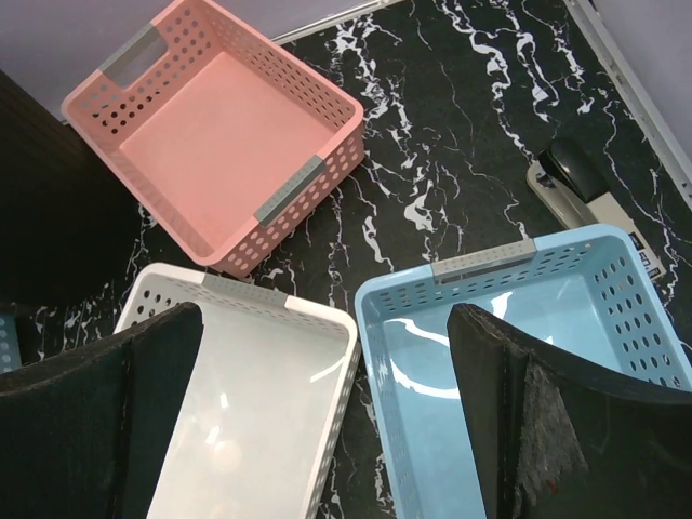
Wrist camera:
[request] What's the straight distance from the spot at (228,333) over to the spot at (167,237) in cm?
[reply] 14.3 cm
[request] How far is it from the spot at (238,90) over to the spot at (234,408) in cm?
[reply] 37.9 cm
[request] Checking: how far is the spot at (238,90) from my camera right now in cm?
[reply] 53.3 cm
